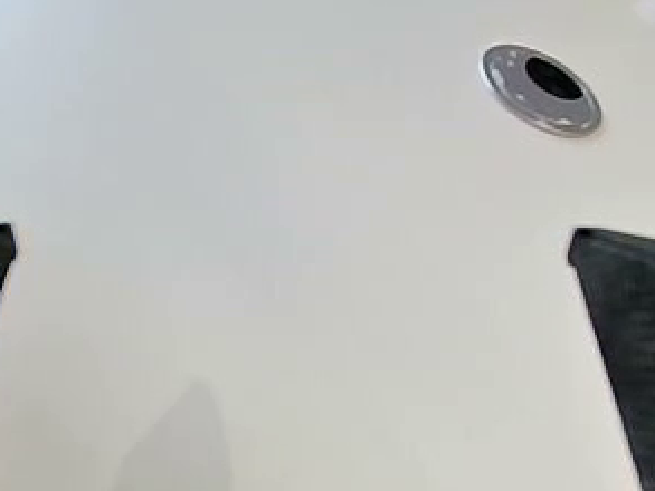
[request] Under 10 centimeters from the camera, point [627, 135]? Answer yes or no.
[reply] no
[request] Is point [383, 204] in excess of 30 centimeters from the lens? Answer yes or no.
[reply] no
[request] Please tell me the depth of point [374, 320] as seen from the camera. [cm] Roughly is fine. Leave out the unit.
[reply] 18
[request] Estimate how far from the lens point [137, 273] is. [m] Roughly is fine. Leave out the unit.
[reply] 0.16
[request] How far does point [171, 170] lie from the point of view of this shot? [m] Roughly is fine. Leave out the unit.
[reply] 0.18
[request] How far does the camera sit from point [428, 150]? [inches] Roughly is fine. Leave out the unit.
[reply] 10
